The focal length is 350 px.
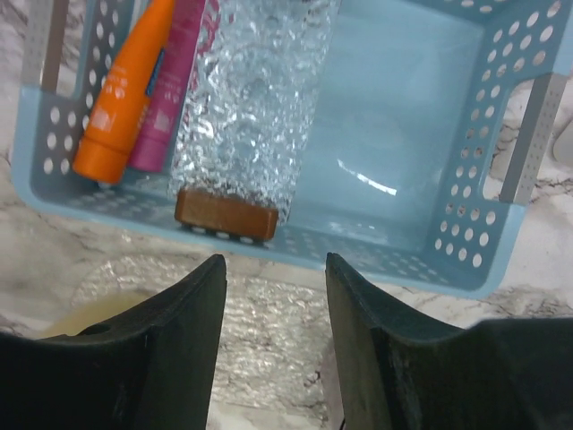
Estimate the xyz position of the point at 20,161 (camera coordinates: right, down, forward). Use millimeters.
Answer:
(-146, -30, 187)

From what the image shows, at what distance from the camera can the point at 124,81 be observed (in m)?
0.211

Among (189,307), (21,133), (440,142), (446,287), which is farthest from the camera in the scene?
(440,142)

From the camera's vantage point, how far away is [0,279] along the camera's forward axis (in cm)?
27.6

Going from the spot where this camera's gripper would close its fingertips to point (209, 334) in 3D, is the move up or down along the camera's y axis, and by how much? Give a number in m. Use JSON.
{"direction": "down", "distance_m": 0.019}

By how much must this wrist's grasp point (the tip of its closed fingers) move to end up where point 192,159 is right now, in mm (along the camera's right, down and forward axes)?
(-51, -53, 57)

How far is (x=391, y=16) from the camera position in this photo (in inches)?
10.64

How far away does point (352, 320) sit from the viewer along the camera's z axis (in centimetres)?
8.6

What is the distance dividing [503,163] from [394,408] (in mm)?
300

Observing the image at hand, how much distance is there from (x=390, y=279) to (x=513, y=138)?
18.4 cm

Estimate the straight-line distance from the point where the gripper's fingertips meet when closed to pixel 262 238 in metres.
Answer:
0.060

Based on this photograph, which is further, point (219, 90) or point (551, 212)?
point (551, 212)

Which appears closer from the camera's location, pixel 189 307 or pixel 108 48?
pixel 189 307

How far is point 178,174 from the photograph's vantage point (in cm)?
20.7

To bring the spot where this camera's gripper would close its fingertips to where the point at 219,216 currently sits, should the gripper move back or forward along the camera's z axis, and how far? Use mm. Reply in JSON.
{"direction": "forward", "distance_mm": 53}

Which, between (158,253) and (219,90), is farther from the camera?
(158,253)

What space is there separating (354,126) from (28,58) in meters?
0.213

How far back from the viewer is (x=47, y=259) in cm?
27.7

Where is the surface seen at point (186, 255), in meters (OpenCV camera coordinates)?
(-0.084, 0.031, 0.286)

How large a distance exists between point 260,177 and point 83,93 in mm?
127

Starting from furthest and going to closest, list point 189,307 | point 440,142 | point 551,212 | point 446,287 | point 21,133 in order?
point 551,212, point 440,142, point 446,287, point 21,133, point 189,307

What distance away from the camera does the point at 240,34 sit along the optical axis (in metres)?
0.201

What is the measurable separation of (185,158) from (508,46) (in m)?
0.234

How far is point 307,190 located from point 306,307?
0.101 m

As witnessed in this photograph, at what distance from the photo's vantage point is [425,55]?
10.90 inches

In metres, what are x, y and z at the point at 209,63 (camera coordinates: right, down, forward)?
(-0.046, -0.089, 0.202)

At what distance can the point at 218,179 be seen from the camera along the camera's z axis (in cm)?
20.9
